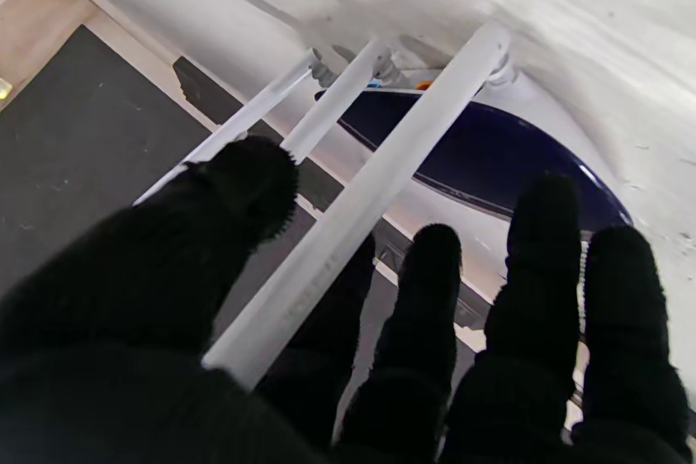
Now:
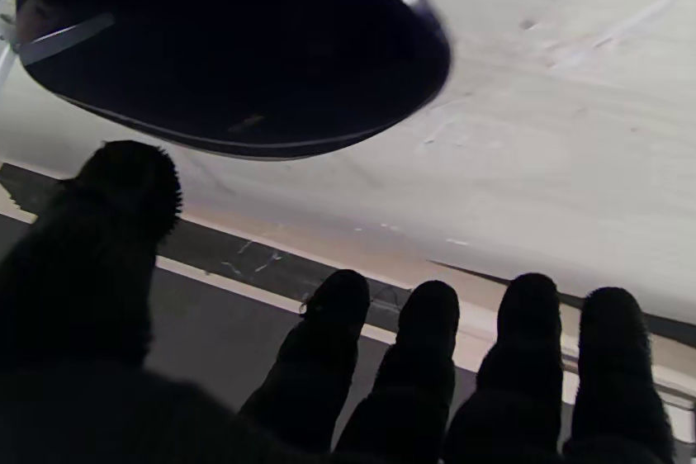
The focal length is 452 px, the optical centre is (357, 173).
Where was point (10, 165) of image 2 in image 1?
[186, 60]
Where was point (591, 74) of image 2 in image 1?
out of view
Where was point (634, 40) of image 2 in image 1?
out of view
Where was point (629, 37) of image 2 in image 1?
out of view
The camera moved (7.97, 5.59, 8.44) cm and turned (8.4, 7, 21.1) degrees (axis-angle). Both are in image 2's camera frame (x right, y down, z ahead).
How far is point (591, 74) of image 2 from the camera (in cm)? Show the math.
In image 1: out of view, so can't triangulate
Estimated depth ≈ 15.9 cm
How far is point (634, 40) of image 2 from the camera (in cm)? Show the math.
In image 1: out of view, so can't triangulate
Estimated depth ≈ 14.0 cm
